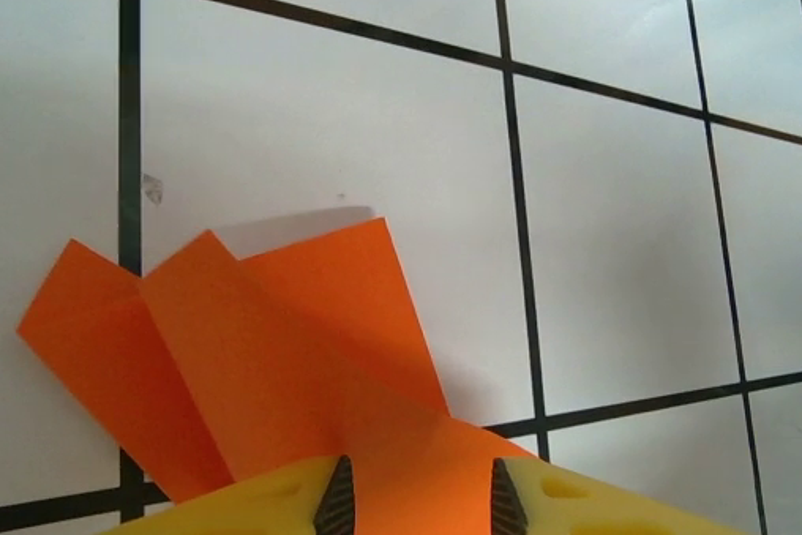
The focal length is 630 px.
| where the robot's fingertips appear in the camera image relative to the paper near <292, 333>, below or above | Below |
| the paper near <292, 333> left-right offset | Left by 3cm |
